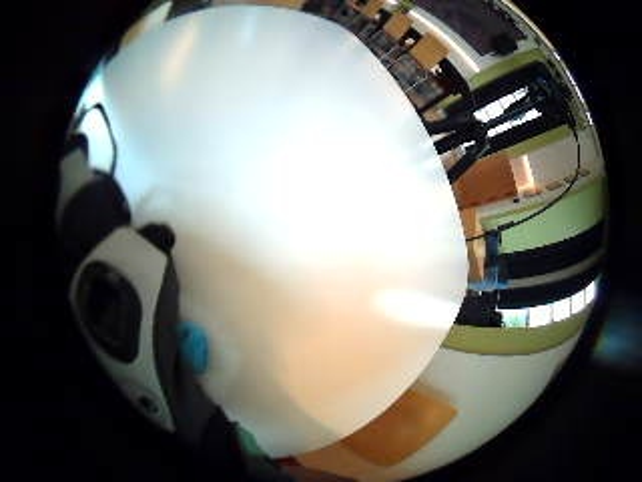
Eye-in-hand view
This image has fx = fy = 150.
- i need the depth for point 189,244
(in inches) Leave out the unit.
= 1.8
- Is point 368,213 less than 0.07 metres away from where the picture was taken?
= no
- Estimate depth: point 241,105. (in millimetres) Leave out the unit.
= 61
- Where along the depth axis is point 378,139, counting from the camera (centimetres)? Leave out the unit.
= 10.8
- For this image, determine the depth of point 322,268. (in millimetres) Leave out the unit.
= 71
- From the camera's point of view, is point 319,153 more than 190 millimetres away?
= no
